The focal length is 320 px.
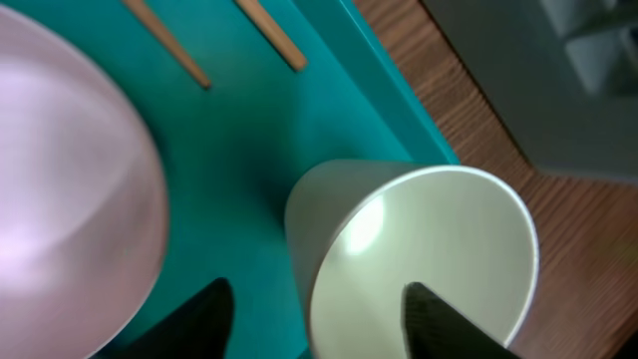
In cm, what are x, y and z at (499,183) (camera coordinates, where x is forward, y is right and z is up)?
(9.1, 5.1, -0.1)

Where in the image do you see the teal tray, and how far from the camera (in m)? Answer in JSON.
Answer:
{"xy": [249, 179], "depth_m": 0.159}

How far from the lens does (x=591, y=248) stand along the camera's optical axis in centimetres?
24.0

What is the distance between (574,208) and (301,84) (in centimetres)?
21.2

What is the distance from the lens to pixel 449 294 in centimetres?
13.0

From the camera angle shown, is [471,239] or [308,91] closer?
[471,239]

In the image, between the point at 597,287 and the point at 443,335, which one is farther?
the point at 597,287

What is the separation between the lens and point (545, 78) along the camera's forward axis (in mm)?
150

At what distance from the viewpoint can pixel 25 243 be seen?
12.9cm

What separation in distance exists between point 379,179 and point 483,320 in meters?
0.07

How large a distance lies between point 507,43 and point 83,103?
185mm

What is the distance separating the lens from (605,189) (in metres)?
0.23

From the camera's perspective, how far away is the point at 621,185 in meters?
0.23

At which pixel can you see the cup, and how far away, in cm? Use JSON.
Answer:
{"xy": [400, 248], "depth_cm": 15.4}

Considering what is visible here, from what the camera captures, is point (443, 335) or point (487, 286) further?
point (487, 286)

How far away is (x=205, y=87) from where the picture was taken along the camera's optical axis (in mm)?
144

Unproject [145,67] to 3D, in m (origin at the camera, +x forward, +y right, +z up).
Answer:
(0.137, -0.075, 0.048)

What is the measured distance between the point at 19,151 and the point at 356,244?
14.8cm

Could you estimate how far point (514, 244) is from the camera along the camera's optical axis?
106 millimetres
